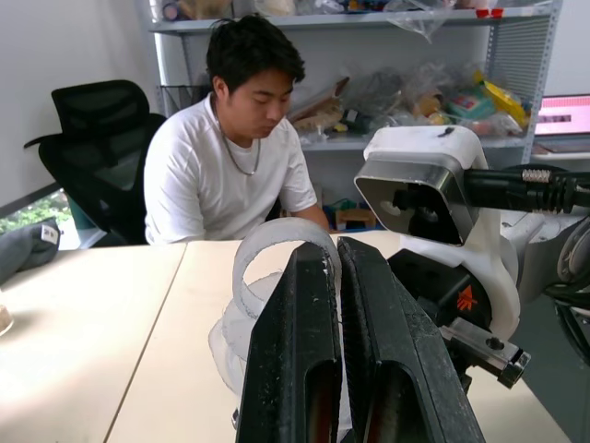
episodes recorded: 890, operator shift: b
- Distance from camera to the spot at pixel (492,286): does it exceed 3 inches? (yes/no)
- yes
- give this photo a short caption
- man seated behind a robot gripper
- Are the camera and the spot at pixel (454,329) separated by more than 13 inches? (yes/no)
- no
- The spot at pixel (518,142) or the spot at pixel (70,197): which one is nearer the camera?
- the spot at pixel (70,197)
- How far does the person at (231,156) lie from the point of view of this shot?
- 35.5 inches
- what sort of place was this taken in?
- it looks like a workshop or lab with a pale table and cluttered metal shelves.
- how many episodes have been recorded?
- 890 episodes
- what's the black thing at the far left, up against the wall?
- an office chair
